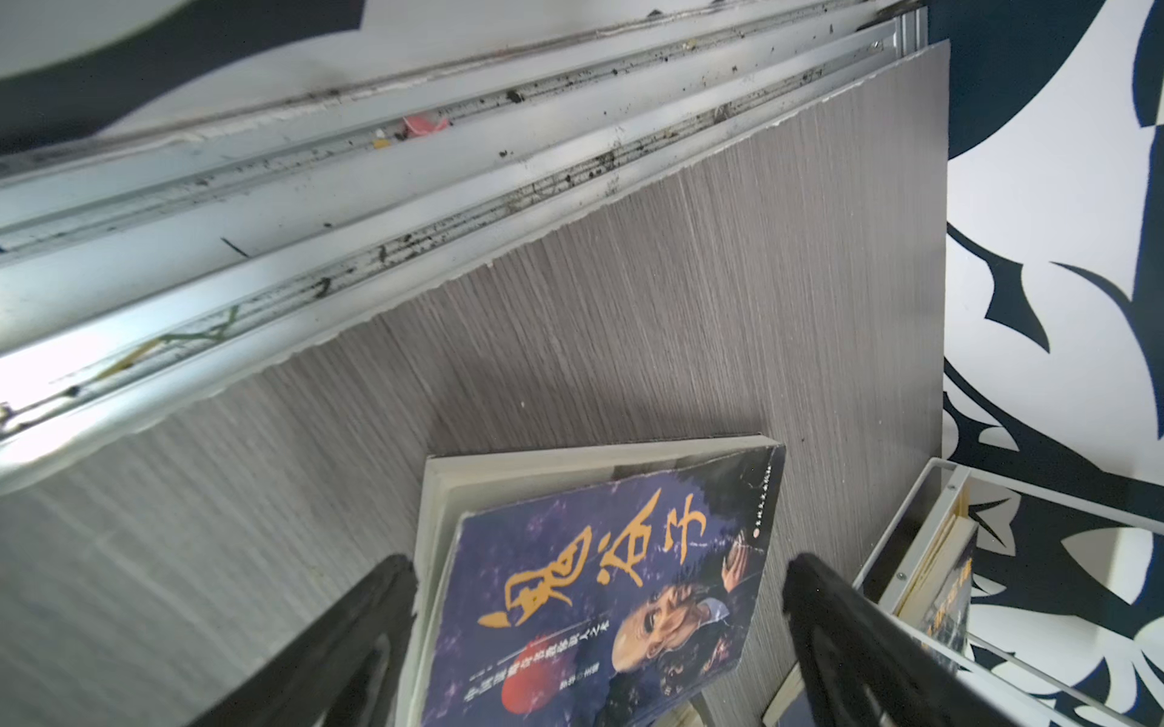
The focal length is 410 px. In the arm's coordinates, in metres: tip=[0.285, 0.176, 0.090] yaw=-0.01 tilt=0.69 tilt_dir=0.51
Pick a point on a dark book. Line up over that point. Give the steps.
Dark book: at (588, 604)
Where the gripper would land: (516, 505)
Offset right in the picture ≈ 0.039 m
Offset up in the picture ≈ -0.062 m
Picture right, in the arm's axes = (cos(yaw), sin(yaw)) = (cos(-0.01), sin(-0.01)) = (1.000, -0.010)
Picture up, in the arm's axes = (-sin(yaw), cos(yaw)) = (0.010, 1.000)
Move = offset right * picture right + offset up * picture up = 0.039 * (1.000, -0.010) + (-0.062) * (0.010, 1.000) = (0.038, -0.062) m
Target = tip + move = (0.285, 0.176) + (0.038, -0.062) = (0.323, 0.114) m
Distance to move = sqrt(0.038^2 + (-0.062)^2) = 0.073 m
Lined up before moving (within 0.02 m)? 0.073 >= 0.02, so no
